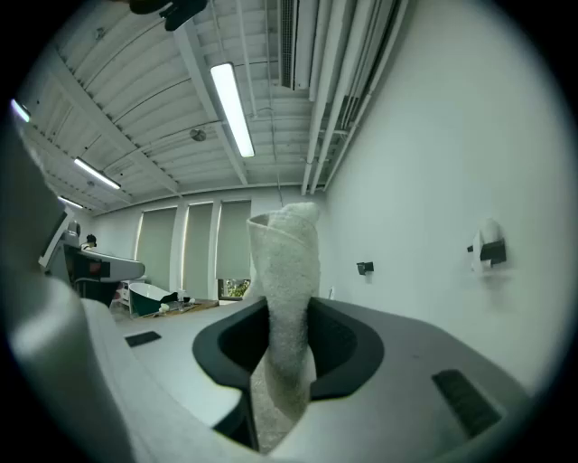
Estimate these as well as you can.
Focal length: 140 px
- Give me the range from the camera to point (171, 292). Use m. Number only.
= 2.16
- Point (193, 134) closer than point (163, 245)?
= yes
- Would you say point (306, 182) is behind point (342, 281), depth-wise, from the camera's view?
= yes
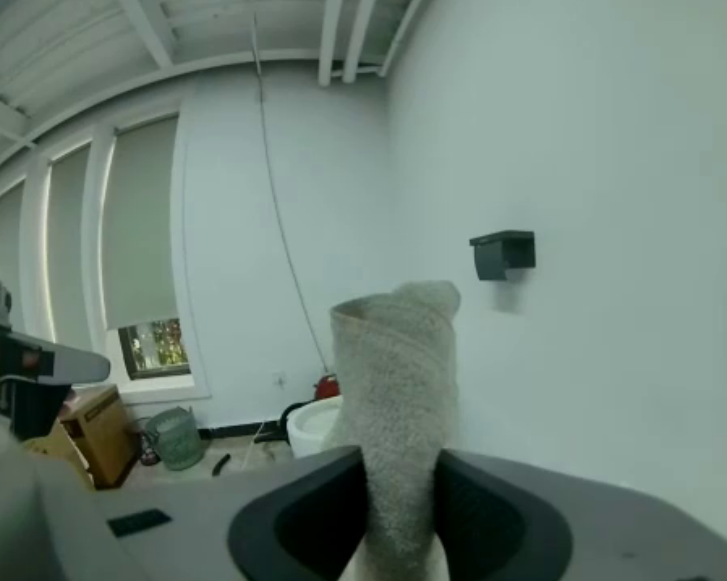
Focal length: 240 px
- Give me the range from the camera to point (402, 238). Use m. Number only.
= 1.62
- Point (384, 115) closer than point (250, 458)?
= no
- Would you say point (557, 356) is behind point (324, 167), depth-wise, from the camera's view?
= no
